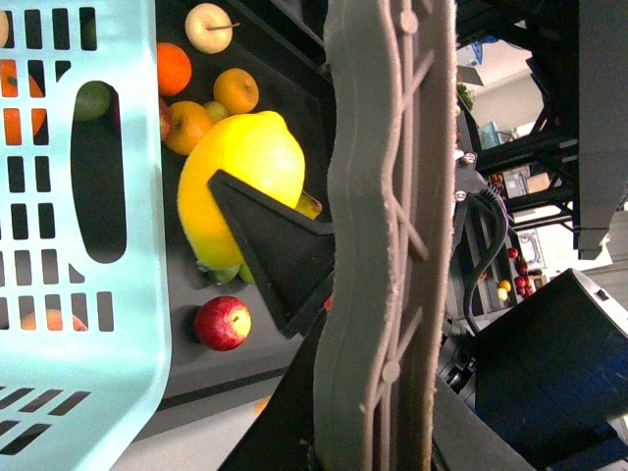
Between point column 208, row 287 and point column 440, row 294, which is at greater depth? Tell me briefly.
Probably point column 208, row 287.

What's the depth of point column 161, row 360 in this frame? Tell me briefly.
That's 22.3cm.

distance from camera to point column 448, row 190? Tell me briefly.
Its depth is about 6.8cm.

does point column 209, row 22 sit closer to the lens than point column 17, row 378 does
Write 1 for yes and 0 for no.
0

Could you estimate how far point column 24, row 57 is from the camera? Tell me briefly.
About 21.2cm from the camera.

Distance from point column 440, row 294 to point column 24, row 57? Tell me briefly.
Around 25.5cm.

